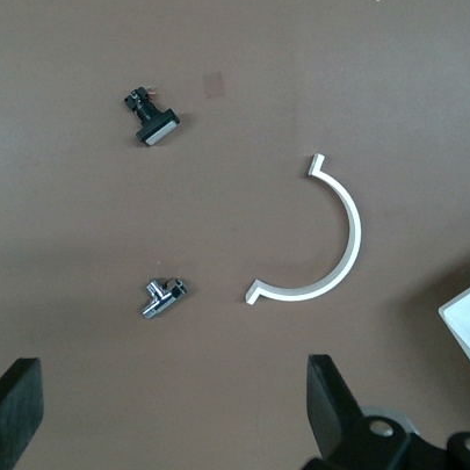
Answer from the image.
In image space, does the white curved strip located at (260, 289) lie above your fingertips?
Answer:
Yes.
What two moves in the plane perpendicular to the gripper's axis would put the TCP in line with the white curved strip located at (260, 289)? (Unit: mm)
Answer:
It's 75 mm to the right and 81 mm down in the gripper's frame.
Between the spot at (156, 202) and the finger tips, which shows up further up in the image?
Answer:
In the image, the spot at (156, 202) appears further up.
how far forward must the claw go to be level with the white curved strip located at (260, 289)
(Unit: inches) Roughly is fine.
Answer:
14 in in the pointing direction.
